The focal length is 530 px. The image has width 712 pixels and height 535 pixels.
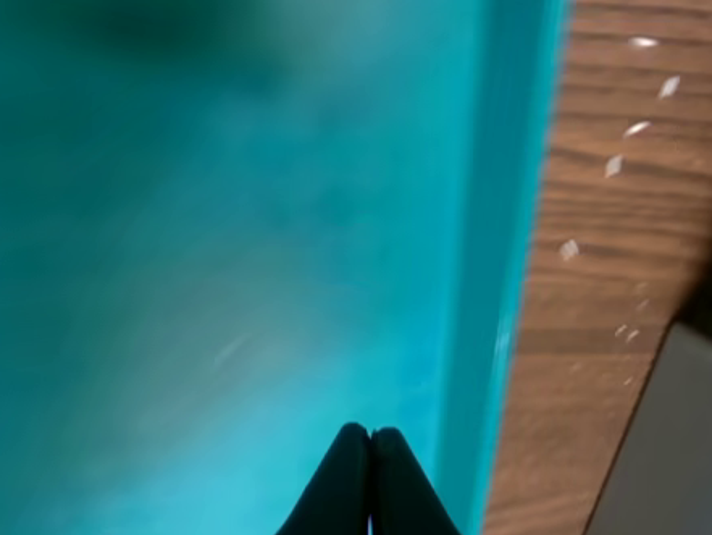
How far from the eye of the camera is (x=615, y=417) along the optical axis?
223mm

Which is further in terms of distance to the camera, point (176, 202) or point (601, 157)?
point (601, 157)

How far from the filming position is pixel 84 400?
0.526 ft

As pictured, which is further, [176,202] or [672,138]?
[672,138]

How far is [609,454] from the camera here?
23.3cm

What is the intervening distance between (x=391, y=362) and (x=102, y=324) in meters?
0.090

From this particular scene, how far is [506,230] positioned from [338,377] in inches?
2.88

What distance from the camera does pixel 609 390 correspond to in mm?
214

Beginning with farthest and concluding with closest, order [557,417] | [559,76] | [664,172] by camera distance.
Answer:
[557,417], [664,172], [559,76]

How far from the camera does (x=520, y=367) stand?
0.647ft

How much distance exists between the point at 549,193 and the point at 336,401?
0.099 meters

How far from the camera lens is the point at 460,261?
0.548 feet

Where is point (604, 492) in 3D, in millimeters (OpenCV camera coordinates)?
(117, 106, 243)

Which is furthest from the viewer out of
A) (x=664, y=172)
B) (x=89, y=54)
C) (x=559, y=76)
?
(x=664, y=172)

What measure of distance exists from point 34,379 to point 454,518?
6.34 inches

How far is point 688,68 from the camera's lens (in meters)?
0.155

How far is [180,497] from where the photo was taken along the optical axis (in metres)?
0.186

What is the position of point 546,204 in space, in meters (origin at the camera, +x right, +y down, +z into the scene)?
(0.061, -0.020, 0.166)

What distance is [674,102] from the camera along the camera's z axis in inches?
6.24

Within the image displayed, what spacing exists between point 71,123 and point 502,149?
0.111 m

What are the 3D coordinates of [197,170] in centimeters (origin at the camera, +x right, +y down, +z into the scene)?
(-4.1, -2.5, 13.7)

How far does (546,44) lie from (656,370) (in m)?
0.147

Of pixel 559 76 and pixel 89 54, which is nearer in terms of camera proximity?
pixel 89 54
